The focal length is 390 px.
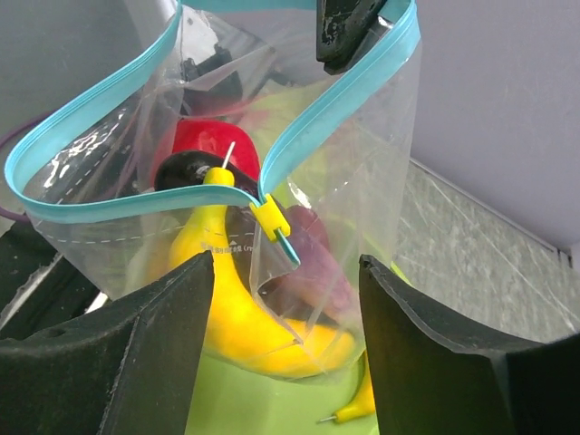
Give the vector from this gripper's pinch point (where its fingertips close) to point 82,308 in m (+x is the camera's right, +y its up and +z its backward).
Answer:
(-0.202, -0.072, -0.240)

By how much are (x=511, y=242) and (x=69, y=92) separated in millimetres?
747

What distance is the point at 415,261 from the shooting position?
59.5cm

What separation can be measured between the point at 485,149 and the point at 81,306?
0.673 m

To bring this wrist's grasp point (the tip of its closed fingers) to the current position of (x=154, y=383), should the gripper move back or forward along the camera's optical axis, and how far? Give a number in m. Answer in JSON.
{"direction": "back", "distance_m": 0.059}

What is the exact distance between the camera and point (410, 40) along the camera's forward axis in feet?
0.470

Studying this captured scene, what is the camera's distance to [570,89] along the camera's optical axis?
581 millimetres

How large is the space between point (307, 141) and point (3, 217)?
15.16 inches

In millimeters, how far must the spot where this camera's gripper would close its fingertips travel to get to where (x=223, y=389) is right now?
304

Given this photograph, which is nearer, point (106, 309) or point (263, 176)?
point (106, 309)

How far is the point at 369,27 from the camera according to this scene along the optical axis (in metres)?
0.154

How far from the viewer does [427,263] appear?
604 mm

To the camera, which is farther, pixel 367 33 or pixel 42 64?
pixel 42 64

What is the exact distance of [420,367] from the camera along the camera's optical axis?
2.77 inches

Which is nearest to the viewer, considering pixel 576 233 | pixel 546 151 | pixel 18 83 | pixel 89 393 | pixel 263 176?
pixel 89 393

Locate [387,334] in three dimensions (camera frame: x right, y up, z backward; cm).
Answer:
(2.4, -2.9, -9.7)

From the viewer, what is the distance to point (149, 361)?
0.087 m

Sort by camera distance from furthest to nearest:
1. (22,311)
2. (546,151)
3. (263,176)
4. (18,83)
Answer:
(546,151) → (18,83) → (22,311) → (263,176)

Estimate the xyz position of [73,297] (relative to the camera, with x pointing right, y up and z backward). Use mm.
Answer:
(-212, -79, -389)

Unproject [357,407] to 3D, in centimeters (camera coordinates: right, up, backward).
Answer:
(7.4, -20.8, -42.7)

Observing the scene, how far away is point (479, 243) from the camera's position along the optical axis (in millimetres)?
677

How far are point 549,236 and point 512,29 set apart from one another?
45.8 centimetres

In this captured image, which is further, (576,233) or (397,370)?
(576,233)

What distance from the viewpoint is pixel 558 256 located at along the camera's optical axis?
30.22 inches

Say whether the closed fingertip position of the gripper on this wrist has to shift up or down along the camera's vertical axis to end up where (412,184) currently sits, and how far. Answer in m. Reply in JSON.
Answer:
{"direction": "up", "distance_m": 0.075}

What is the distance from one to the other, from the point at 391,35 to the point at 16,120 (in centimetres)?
46.3

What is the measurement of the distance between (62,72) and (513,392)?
589mm
